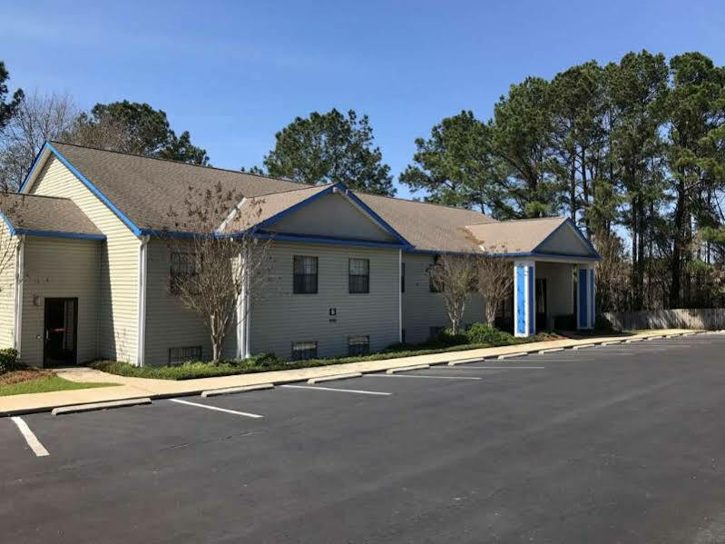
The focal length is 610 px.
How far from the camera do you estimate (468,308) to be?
27.9m

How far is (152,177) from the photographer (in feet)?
70.7

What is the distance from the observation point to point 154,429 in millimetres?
10141

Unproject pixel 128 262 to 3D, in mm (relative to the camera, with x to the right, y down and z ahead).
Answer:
(-6903, -294, 17906)

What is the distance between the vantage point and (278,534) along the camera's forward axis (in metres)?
5.66

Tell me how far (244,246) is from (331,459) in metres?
10.5

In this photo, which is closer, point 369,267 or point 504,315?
point 369,267

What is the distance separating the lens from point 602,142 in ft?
138

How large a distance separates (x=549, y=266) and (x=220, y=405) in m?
25.0

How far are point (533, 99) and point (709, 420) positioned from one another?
122 feet

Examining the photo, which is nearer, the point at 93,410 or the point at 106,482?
the point at 106,482

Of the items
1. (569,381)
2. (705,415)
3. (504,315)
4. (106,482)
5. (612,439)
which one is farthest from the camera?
(504,315)

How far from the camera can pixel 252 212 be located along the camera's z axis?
64.3 feet

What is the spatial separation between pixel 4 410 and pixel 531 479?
9.52 metres

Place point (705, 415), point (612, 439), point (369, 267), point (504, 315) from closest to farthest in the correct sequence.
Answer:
point (612, 439) → point (705, 415) → point (369, 267) → point (504, 315)

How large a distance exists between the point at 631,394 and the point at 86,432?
11.0 meters

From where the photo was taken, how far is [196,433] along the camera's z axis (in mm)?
9812

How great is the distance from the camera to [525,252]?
91.2 feet

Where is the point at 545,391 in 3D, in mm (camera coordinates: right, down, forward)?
(4164, 2721, 13797)

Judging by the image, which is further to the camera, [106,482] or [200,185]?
[200,185]

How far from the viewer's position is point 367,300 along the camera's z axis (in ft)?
72.2

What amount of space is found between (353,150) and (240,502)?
4978cm

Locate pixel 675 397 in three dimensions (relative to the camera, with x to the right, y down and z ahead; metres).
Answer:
(6.69, 2.68, 12.98)
